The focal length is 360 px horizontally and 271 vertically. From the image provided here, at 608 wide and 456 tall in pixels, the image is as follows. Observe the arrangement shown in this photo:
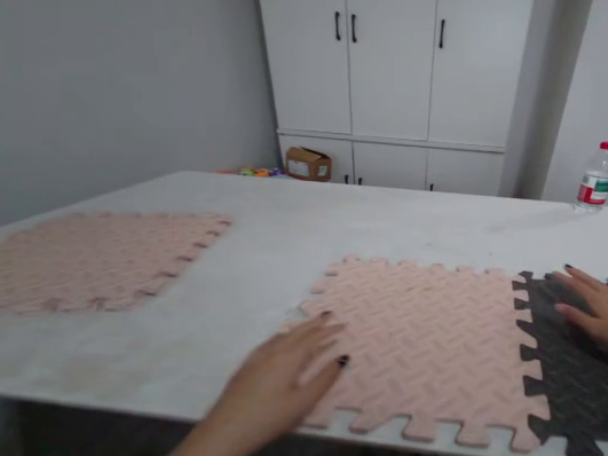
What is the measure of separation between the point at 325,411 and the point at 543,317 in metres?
0.285

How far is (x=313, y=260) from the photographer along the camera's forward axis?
63.7cm

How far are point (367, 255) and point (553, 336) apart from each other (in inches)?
13.14

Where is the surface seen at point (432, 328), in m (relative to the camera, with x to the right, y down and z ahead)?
(0.154, 0.167, 0.445)

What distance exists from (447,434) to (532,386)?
103 mm

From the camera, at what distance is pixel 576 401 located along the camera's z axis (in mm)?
314

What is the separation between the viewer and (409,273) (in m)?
0.565

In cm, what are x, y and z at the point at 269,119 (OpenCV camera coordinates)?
(-17.5, -72.3, 193.2)

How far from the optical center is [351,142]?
1736 millimetres

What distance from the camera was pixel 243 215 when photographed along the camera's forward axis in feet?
2.792

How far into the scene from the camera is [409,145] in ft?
5.329

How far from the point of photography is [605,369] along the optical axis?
334mm

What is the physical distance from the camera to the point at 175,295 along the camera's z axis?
607 mm

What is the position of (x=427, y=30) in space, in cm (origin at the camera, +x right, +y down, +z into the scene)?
(43.8, -103.3, 123.6)

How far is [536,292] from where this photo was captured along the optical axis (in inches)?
18.32
